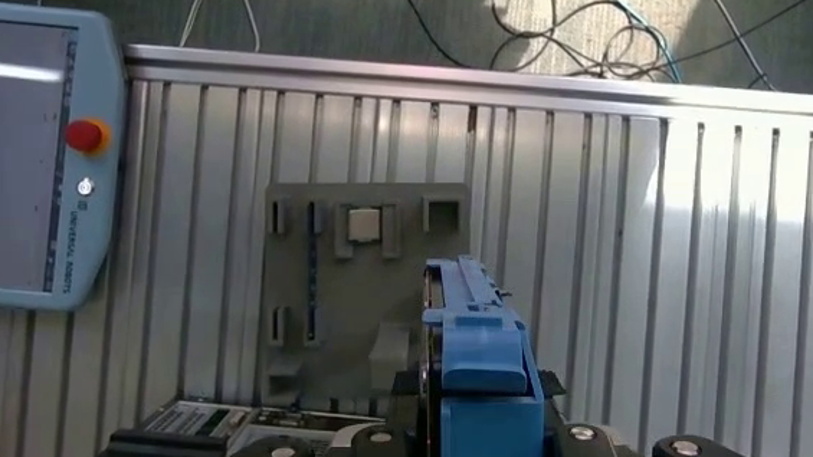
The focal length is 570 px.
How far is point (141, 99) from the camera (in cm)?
59.1
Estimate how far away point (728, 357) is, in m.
0.591
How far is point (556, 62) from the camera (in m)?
1.450
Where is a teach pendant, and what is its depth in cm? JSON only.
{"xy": [35, 157], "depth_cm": 55.6}
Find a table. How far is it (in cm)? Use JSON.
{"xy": [668, 259], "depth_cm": 59.3}
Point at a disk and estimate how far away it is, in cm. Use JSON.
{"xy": [481, 362], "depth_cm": 12.2}
